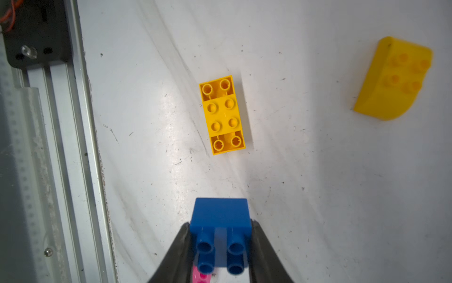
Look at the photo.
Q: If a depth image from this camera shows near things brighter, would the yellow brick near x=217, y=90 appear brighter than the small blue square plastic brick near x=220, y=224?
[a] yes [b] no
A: [b] no
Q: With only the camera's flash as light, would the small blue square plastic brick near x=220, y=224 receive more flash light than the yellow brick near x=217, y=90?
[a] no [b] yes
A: [b] yes
